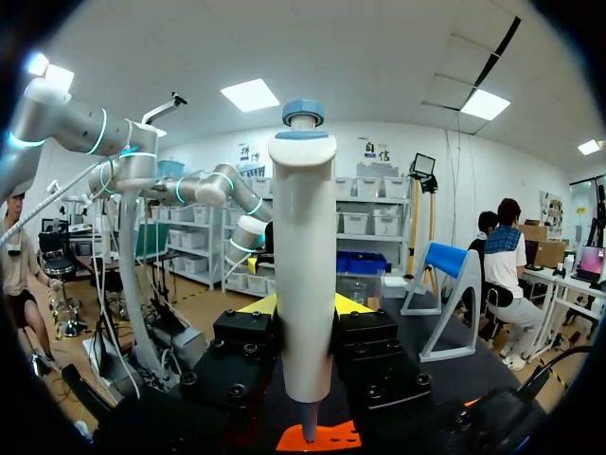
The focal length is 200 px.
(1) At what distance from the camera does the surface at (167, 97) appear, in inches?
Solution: 72.2
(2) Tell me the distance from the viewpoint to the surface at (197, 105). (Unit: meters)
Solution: 2.237
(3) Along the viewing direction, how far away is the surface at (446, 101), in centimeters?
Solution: 170.6
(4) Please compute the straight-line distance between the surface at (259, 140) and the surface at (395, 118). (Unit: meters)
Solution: 2.166
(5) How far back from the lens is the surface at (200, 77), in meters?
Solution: 1.617
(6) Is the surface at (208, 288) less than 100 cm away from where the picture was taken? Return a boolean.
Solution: false
